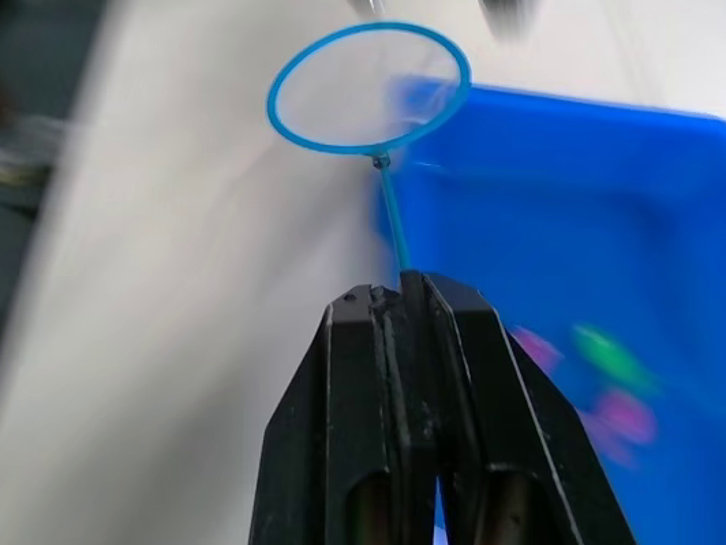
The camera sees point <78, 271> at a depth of 27.5 cm.
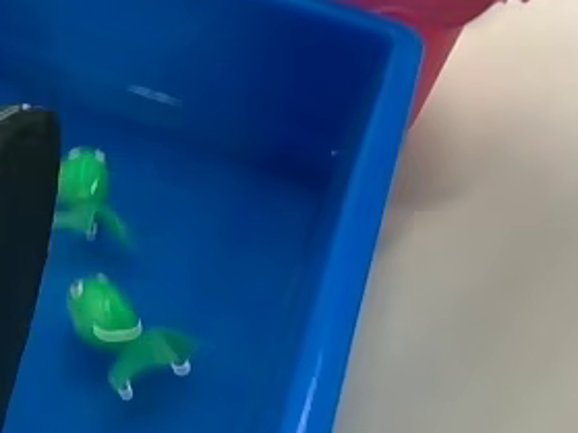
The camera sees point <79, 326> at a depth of 19.3 cm.
